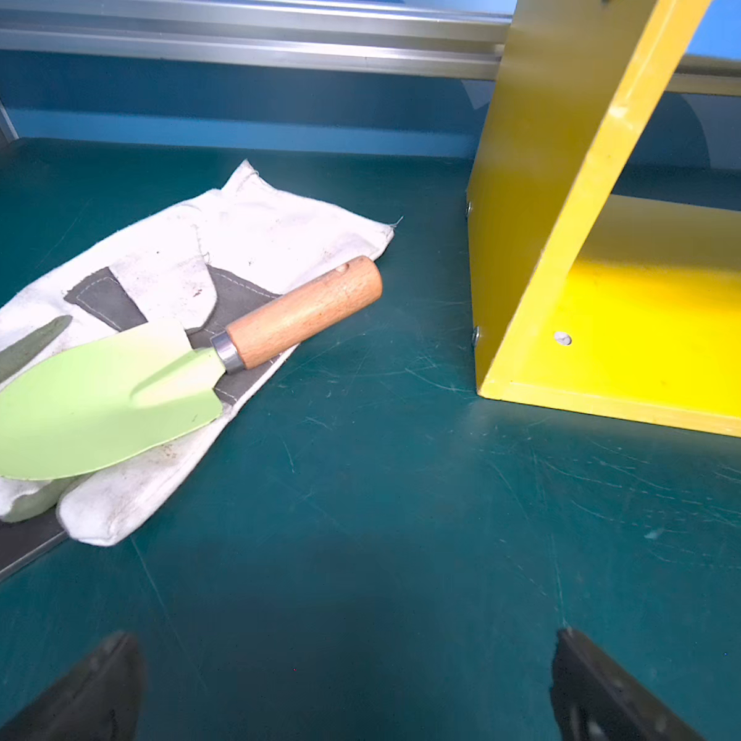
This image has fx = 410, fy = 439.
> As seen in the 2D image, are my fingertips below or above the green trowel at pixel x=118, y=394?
Below
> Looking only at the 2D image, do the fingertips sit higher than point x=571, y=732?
Yes
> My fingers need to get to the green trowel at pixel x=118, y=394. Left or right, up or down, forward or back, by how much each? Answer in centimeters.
Left by 10.2 cm / up by 0.8 cm / forward by 10.4 cm
